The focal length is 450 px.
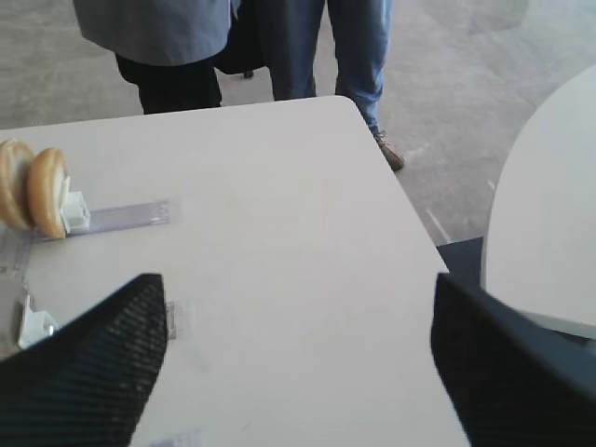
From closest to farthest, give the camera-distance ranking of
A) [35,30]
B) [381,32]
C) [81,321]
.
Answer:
[81,321] < [381,32] < [35,30]

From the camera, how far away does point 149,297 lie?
108mm

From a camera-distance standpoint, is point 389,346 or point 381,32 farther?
point 381,32

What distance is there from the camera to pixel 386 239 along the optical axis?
52.7 cm

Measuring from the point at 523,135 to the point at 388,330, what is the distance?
501 mm

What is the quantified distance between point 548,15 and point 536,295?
3.437 metres

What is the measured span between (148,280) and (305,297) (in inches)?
14.46

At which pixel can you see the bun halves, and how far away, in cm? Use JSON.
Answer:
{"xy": [33, 192], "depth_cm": 45.2}

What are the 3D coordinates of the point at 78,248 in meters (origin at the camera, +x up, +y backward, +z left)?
(-0.043, -0.504, 0.244)

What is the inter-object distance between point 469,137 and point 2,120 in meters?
2.262

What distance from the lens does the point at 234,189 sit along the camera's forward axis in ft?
1.895

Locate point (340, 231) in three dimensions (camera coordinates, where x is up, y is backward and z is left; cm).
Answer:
(-2.7, -53.3, -4.7)

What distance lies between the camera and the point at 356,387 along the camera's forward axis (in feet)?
1.330

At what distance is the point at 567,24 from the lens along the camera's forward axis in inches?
125.17

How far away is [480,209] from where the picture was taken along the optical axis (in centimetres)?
185.4

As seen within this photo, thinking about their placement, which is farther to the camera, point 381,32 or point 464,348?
point 381,32

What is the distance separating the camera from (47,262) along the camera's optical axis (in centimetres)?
48.9

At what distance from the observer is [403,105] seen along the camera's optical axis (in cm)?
238.7
